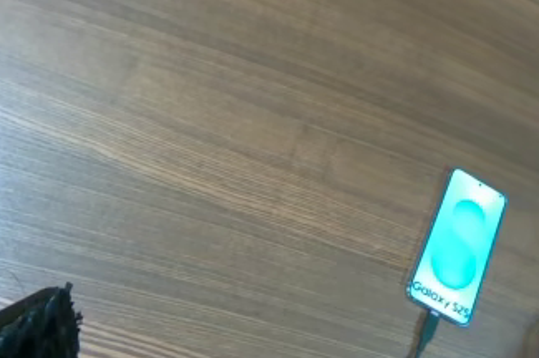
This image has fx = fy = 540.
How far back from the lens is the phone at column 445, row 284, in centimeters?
52 cm.
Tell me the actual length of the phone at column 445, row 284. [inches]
6 in.
